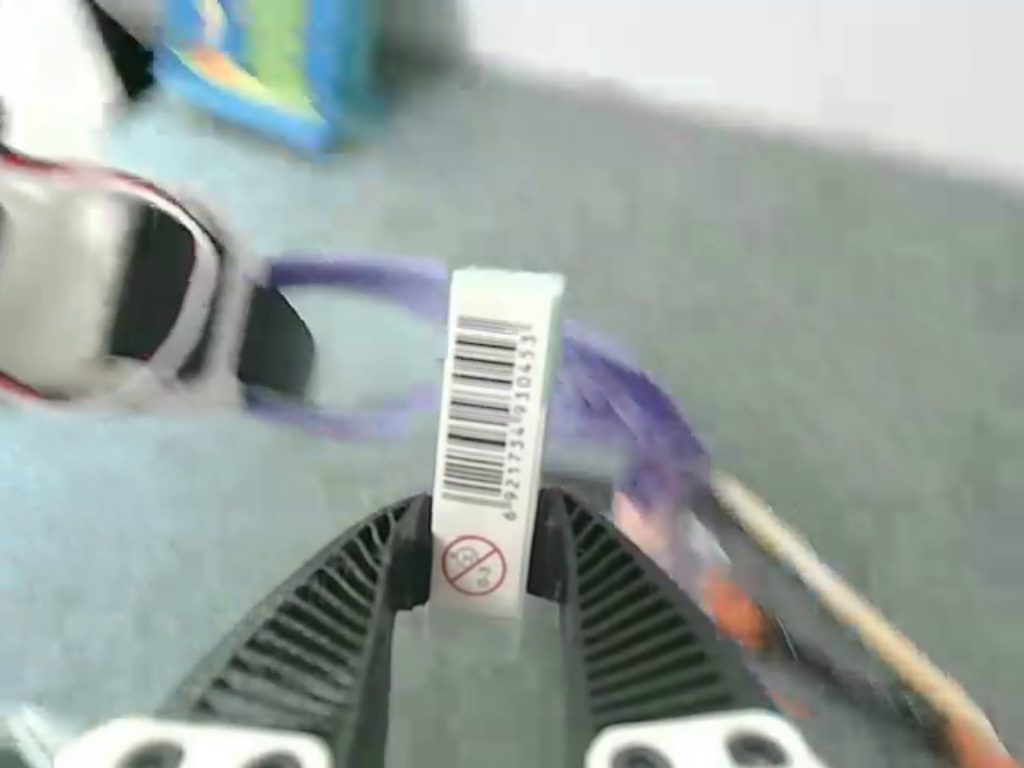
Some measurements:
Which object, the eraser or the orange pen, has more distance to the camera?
The orange pen
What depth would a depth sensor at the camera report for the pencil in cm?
28.8 centimeters
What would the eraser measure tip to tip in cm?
5.8 centimeters
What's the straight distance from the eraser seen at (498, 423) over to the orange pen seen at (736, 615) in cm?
22.1 centimeters
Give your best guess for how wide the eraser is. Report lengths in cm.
1.7 centimeters
